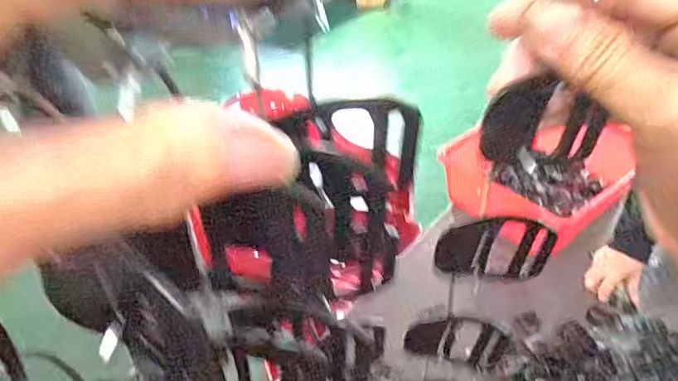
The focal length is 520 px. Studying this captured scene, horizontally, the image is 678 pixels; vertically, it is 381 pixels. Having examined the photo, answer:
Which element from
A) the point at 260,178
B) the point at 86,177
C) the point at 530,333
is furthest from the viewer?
the point at 530,333

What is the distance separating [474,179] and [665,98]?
78 millimetres

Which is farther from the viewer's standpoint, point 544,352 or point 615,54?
point 544,352

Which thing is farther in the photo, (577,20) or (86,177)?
(577,20)

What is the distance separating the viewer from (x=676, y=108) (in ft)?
0.436

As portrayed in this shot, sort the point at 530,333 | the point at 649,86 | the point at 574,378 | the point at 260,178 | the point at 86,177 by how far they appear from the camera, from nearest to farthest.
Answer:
the point at 86,177 → the point at 260,178 → the point at 649,86 → the point at 574,378 → the point at 530,333

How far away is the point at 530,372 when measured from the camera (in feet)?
2.668

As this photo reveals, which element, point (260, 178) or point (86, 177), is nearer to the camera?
point (86, 177)

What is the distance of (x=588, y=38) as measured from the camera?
153 mm

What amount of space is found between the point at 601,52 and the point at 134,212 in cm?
13.8

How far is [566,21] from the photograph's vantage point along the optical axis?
0.155 m

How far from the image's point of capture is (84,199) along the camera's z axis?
0.068m

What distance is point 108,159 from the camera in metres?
0.070

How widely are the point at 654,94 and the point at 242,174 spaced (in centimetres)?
11.3

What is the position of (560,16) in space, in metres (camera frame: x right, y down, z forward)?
(0.067, -0.053, 0.155)

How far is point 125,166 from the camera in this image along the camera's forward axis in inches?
2.86

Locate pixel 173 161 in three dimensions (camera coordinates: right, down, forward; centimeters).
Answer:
(-2.6, -0.4, 8.0)

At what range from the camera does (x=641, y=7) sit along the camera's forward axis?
14.9cm

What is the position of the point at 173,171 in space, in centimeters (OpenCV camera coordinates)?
(-2.6, -0.3, 8.0)

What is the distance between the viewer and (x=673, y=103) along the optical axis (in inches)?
5.25
